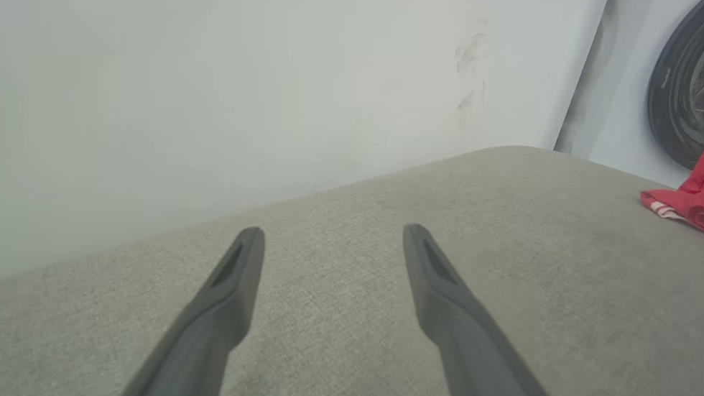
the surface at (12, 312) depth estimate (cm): 17.9
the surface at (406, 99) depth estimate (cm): 59.4
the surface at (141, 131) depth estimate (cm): 37.4
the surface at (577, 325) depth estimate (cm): 19.0
